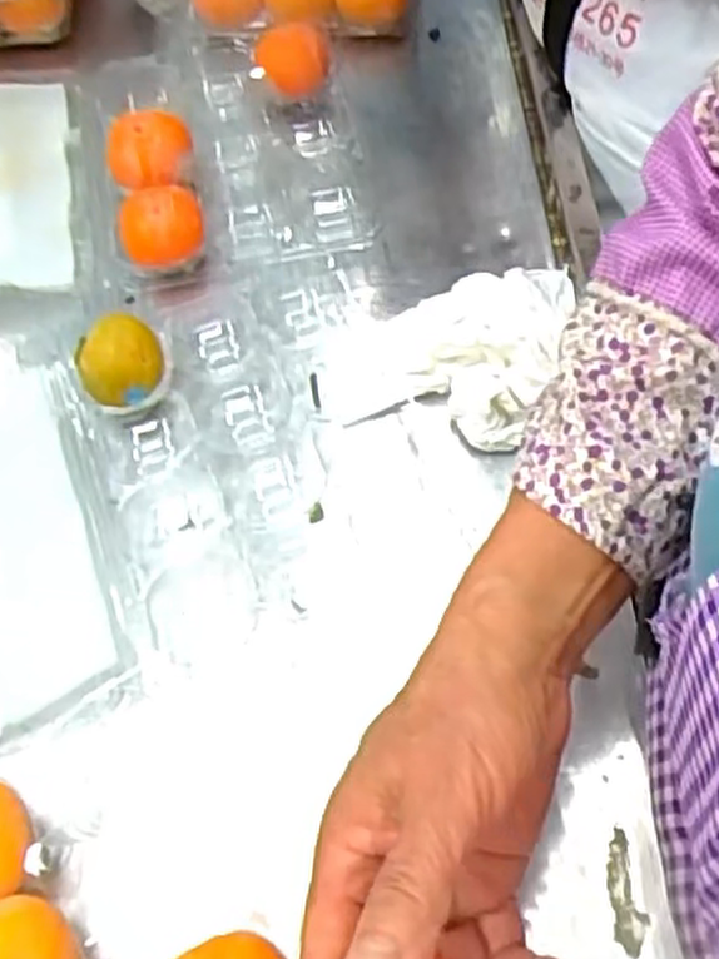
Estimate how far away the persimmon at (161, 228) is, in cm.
61.1
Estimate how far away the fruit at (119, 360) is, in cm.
54.7
